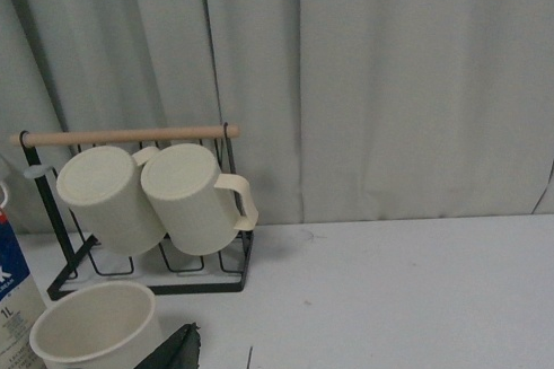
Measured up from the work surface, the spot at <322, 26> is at 0.272 m.
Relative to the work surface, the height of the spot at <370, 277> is 0.000 m.
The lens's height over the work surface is 0.335 m.
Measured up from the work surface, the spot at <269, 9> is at 0.290 m.
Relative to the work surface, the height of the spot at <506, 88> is 0.198 m.
